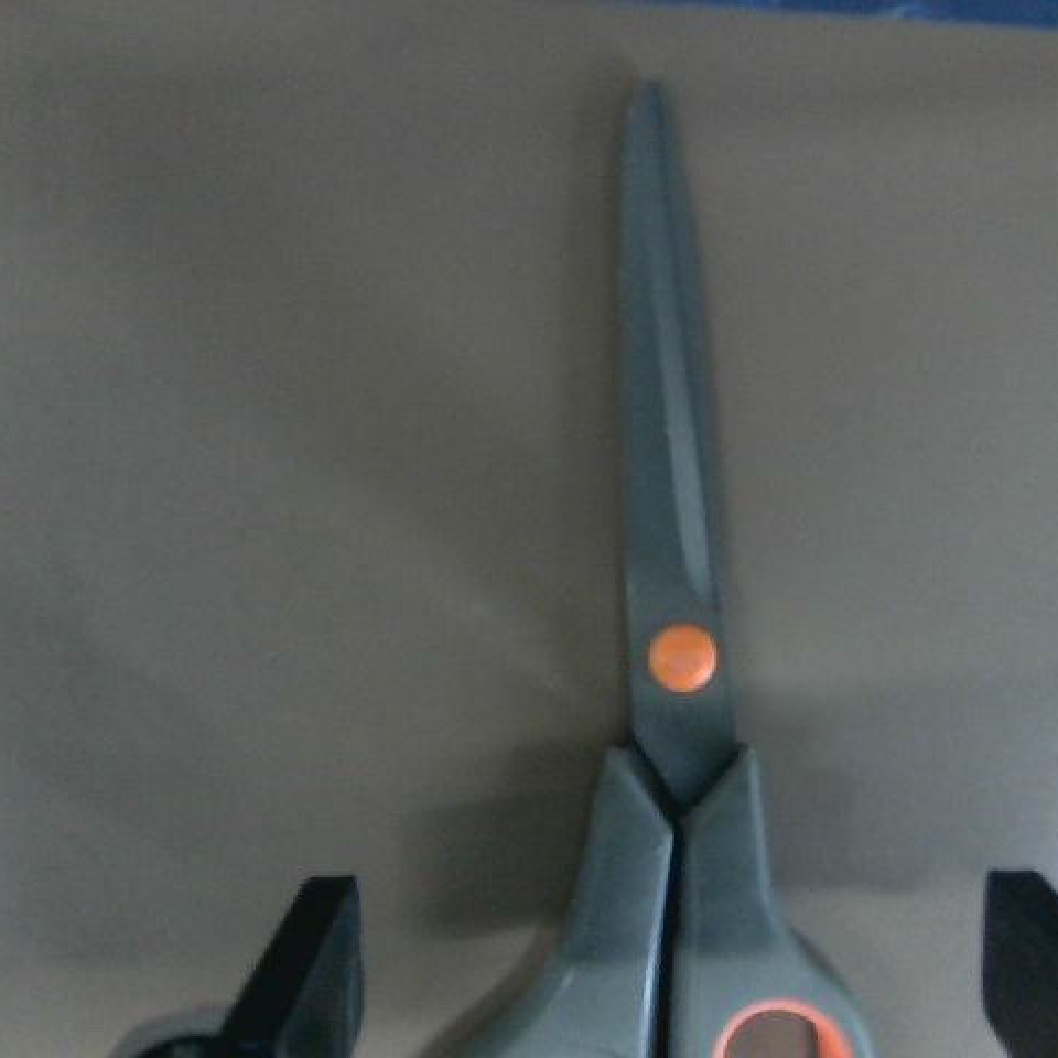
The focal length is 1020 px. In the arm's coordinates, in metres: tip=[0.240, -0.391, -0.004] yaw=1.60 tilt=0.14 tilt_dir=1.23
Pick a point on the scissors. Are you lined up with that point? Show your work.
Scissors: pixel (675, 957)
Going straight down, the gripper lands at: (664, 898)
Error right in the picture ≈ 0.002 m
Error up in the picture ≈ -0.009 m
Picture right, in the arm's axes = (cos(yaw), sin(yaw)) = (cos(1.60), sin(1.60)) = (-0.029, 1.000)
Picture up, in the arm's axes = (-sin(yaw), cos(yaw)) = (-1.000, -0.029)
Move = error right · picture right + error up · picture up = 0.002 · (-0.029, 1.000) + (-0.009) · (-1.000, -0.029) = (0.009, 0.002) m
New position = tip + move = (0.240, -0.391) + (0.009, 0.002) = (0.249, -0.389) m
Length of the move = √(0.009² + 0.002²) = 0.009 m
Lined up (within 0.02 m)? 0.009 < 0.02, so yes
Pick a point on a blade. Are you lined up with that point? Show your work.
Blade: pixel (684, 737)
Going straight down, the gripper lands at: (664, 898)
Error right in the picture ≈ 0.004 m
Error up in the picture ≈ 0.026 m
Picture right, in the arm's axes = (cos(yaw), sin(yaw)) = (cos(1.60), sin(1.60)) = (-0.029, 1.000)
Picture up, in the arm's axes = (-sin(yaw), cos(yaw)) = (-1.000, -0.029)
Move = error right · picture right + error up · picture up = 0.004 · (-0.029, 1.000) + 0.026 · (-1.000, -0.029) = (-0.026, 0.003) m
New position = tip + move = (0.240, -0.391) + (-0.026, 0.003) = (0.214, -0.388) m
Length of the move = √((-0.026)² + 0.003²) = 0.026 m
Lined up (within 0.02 m)? 0.026 ≥ 0.02, so no
